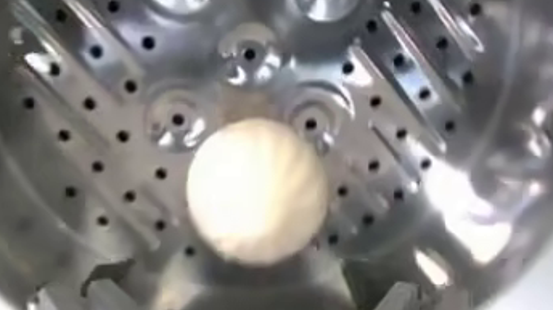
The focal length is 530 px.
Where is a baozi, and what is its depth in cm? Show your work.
Location: (251, 188)
Opposite edges: (206, 140), (308, 243)
Apparent size = sqrt((308 - 206)**2 + (243 - 140)**2) = 145 px
Actual size ~ 7.6 cm
Depth = focal length * actual size / apparent size = 530 * 7.6 / 145 = 27.8 cm
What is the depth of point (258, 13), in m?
0.27
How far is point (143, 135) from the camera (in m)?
0.29
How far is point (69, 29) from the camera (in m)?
0.27
